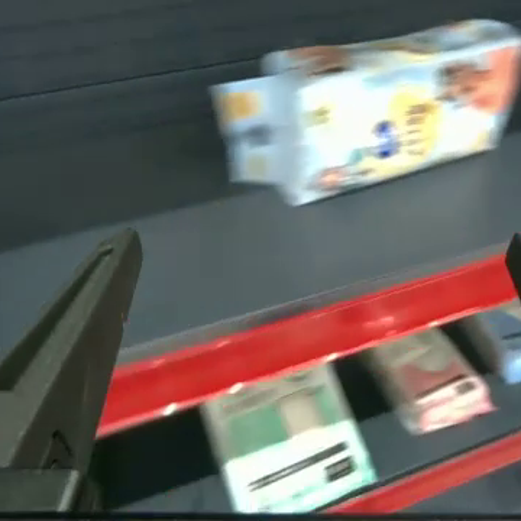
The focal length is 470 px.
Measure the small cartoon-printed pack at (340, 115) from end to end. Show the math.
Actual size ≈ 25.1 cm
Edge pixels: (227, 141), (518, 77)
Apparent size = √((518 − 227)² + (141 − 77)²) = 298 px
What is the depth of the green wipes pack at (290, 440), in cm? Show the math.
Actual size ≈ 18.1 cm
Edge pixels: (221, 466), (352, 419)
Apparent size = √((352 − 221)² + (466 − 419)²) = 139 px
Distance = focal length × actual size / apparent size = 470 × 18.1 / 139 = 61.2 cm
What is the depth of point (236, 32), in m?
0.50
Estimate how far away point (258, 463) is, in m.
0.60
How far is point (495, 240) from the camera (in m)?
0.35
